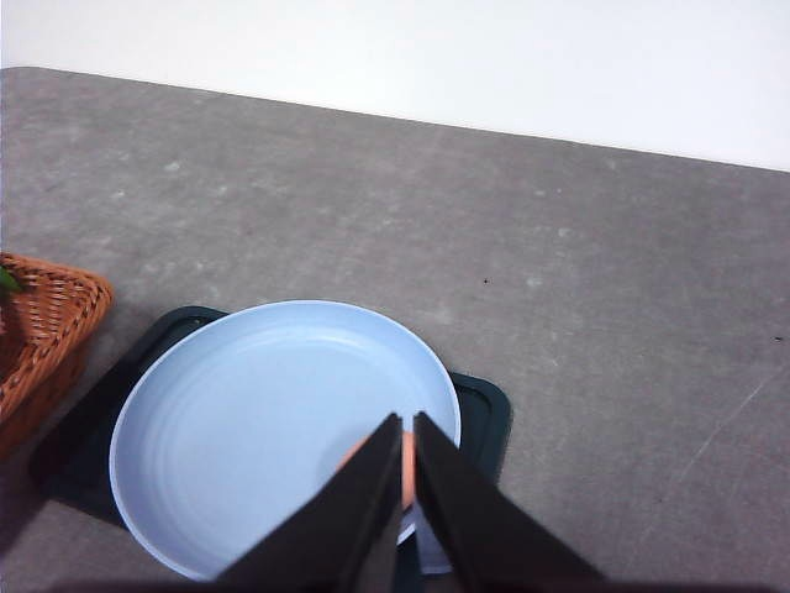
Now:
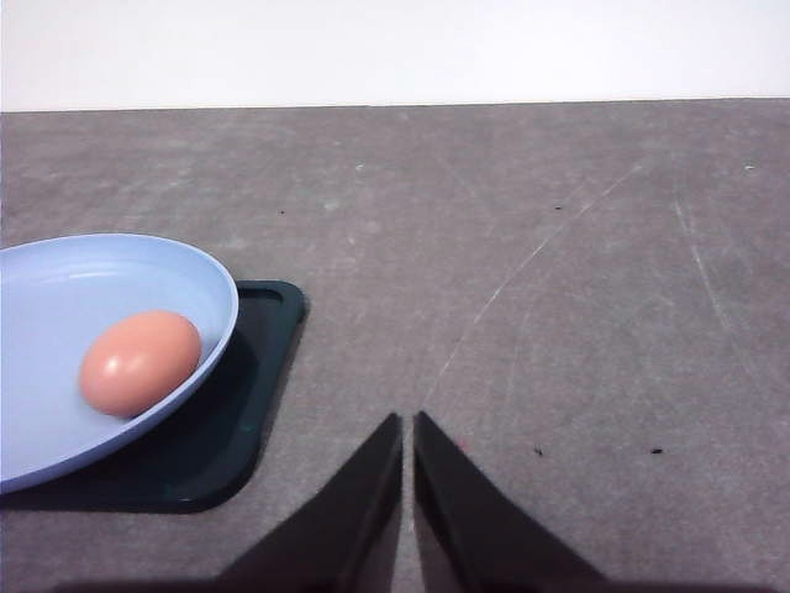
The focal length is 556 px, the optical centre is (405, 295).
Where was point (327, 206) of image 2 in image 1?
[530, 283]
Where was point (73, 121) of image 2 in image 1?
[293, 118]
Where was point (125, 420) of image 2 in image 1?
hidden
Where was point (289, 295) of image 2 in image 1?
[497, 404]
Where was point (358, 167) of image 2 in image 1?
[562, 232]
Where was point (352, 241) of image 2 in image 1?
[555, 337]
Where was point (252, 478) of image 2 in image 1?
out of view
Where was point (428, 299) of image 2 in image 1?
[632, 437]
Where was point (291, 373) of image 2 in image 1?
hidden
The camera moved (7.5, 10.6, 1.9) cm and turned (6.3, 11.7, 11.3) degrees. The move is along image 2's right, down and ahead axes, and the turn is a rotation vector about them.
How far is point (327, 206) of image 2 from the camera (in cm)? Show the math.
Match in image 1: (530, 283)
Lens distortion: small
Without the rotation = (530, 283) rotated by (-6.3, -11.7, -11.3) degrees = (416, 331)
Parallax in y = 331 − 206 = 125 px
Pixels from centre = 331 − 295 = 36 px
Depth = (focal length × move down − pixels from centre × move ahead) ÷ parallax = (556 × 10.6 − 36 × 1.9) ÷ 125 = (5893.6 − 68.4) ÷ 125 = 5825.2 ÷ 125 = 46.6 cm
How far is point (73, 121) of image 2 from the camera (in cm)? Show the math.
Match in image 1: (293, 118)
Lens distortion: small
Without the rotation = (293, 118) rotated by (-6.3, -11.7, -11.3) degrees = (145, 211)
Parallax in y = 211 − 121 = 90 px
Pixels from centre = 211 − 295 = -84 px
Depth = (focal length × move down − pixels from centre × move ahead) ÷ parallax = (556 × 10.6 − (-84) × 1.9) ÷ 90 = (5893.6 − (-159.6)) ÷ 90 = 6053.2 ÷ 90 = 67.3 cm
